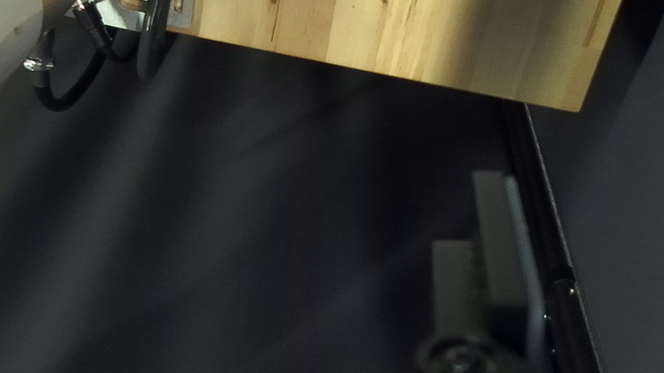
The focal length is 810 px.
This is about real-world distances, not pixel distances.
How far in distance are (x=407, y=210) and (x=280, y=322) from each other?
18.5 cm

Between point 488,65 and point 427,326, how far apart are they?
0.24 metres

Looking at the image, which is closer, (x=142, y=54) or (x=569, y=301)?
(x=142, y=54)

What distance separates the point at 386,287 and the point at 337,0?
0.27 m

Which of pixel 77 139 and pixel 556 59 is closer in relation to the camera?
pixel 556 59

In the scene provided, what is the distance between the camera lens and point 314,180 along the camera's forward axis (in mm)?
805

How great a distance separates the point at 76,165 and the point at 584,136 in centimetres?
48.2

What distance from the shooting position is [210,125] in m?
0.85

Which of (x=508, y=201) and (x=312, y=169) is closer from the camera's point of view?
(x=508, y=201)

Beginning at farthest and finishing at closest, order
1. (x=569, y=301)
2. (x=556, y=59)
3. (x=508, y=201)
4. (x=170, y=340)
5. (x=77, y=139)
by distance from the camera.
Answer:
(x=77, y=139) → (x=569, y=301) → (x=170, y=340) → (x=556, y=59) → (x=508, y=201)

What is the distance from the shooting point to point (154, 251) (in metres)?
0.72

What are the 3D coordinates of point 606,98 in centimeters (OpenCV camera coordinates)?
(25.5, -8.2, 73.5)

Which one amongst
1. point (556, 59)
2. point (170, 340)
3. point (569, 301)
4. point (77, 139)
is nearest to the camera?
point (556, 59)

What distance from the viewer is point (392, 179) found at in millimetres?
822

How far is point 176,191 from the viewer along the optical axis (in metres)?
0.77

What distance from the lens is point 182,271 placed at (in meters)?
0.71

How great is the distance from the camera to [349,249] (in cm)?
74.5

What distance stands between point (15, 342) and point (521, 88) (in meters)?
0.43

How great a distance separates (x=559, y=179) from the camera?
823 mm

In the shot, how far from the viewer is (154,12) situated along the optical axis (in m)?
0.56

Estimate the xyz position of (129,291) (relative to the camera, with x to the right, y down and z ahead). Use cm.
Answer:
(-16.5, 8.7, 68.6)

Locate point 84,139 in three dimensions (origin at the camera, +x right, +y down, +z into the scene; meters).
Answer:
(-0.235, -0.044, 0.806)
